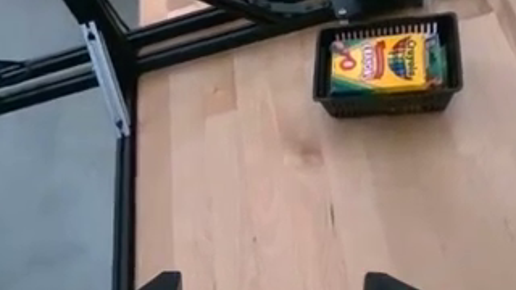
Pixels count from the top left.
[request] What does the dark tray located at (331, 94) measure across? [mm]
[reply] 155
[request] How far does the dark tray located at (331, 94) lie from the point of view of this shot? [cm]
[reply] 57.8
